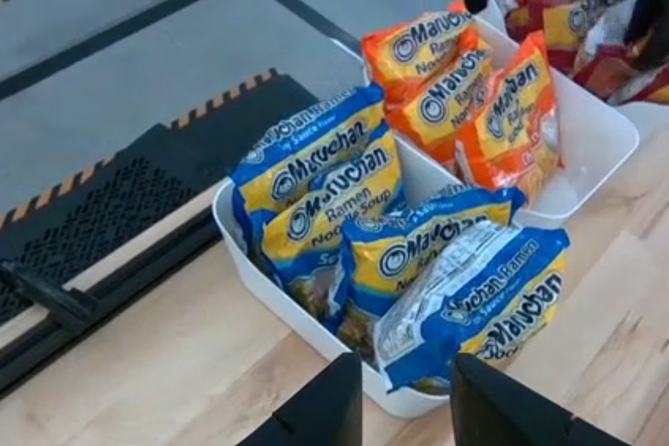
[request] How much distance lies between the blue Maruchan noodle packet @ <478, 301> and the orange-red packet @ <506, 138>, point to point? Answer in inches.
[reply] 6.2 inches
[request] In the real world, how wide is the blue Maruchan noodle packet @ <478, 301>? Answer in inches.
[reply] 2.6 inches
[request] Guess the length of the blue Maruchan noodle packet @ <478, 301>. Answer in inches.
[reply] 5.5 inches
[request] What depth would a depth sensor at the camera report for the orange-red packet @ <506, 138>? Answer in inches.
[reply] 14.8 inches
